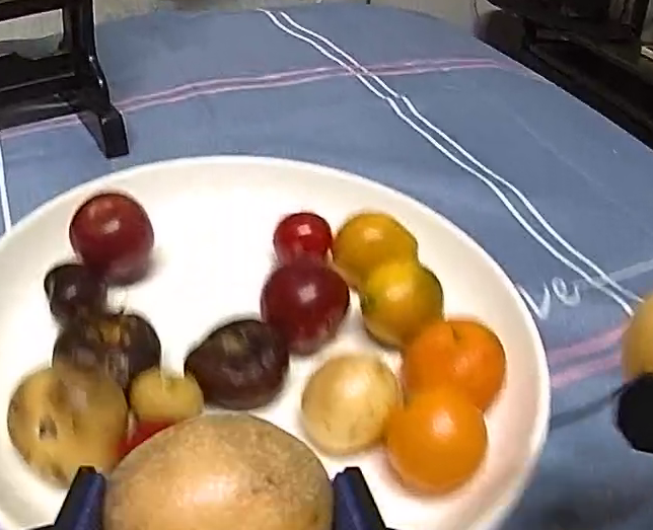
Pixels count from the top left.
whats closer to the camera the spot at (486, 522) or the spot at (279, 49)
The spot at (486, 522).

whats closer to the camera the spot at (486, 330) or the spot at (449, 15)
The spot at (486, 330).

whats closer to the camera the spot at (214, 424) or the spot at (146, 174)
The spot at (214, 424).

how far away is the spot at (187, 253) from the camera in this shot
~314 millimeters.

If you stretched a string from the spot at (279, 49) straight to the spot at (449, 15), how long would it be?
~918 millimeters.

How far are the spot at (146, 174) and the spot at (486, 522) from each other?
~242 millimeters.

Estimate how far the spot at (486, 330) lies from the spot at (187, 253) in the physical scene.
~155 millimeters.

